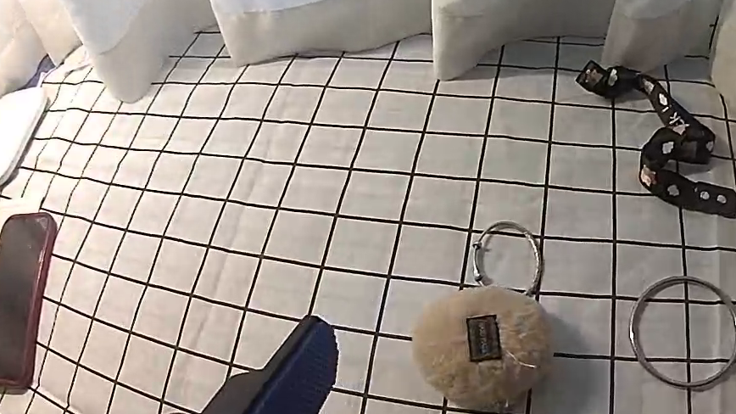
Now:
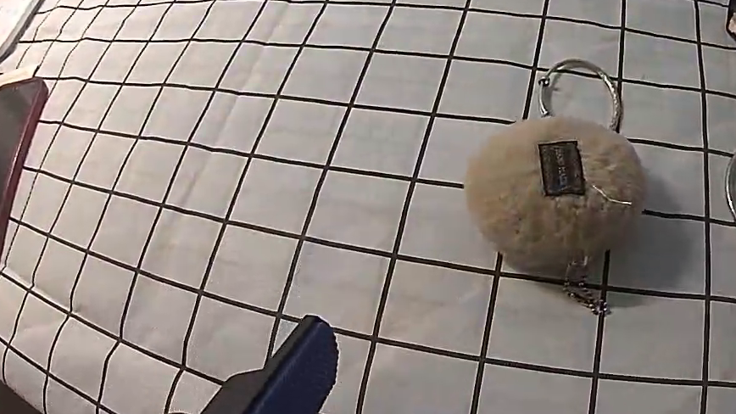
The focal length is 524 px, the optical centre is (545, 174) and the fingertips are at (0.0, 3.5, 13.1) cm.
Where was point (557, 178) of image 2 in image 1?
[480, 347]
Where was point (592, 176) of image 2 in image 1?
[507, 343]
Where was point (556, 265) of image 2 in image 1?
[487, 404]
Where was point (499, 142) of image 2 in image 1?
[438, 313]
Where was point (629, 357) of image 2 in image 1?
out of view
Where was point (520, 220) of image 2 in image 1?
[453, 379]
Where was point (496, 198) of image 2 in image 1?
[435, 361]
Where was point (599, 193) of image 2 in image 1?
[512, 358]
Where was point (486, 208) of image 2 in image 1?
[429, 368]
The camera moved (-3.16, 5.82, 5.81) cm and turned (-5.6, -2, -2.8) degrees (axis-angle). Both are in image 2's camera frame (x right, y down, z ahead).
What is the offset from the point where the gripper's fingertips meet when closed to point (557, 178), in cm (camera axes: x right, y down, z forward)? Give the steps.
Same point in image 1: (480, 347)
Lens distortion: too large to triangulate
Depth: about 19.9 cm
Right of the camera = (x - centre x) * depth / focal length = (557 - 545) * 19.9 / 524 = 0.5 cm
Down from the camera = (y - centre y) * depth / focal length = (178 - 174) * 19.9 / 524 = 0.2 cm
From the fingertips = (right, down, depth) - fingertips = (0.5, 0.2, 19.9) - (0.0, 3.5, 13.1) = (0.5, -3.3, 6.8) cm
Between the fingers? no
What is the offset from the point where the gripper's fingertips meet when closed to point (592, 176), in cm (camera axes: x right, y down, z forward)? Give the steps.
Same point in image 1: (507, 343)
Lens distortion: too large to triangulate
Depth: about 20.0 cm
Right of the camera = (x - centre x) * depth / focal length = (592 - 545) * 20.0 / 524 = 1.8 cm
Down from the camera = (y - centre y) * depth / focal length = (176 - 174) * 20.0 / 524 = 0.1 cm
From the fingertips = (right, down, depth) - fingertips = (1.8, 0.1, 20.0) - (0.0, 3.5, 13.1) = (1.8, -3.4, 6.9) cm
Between the fingers? no
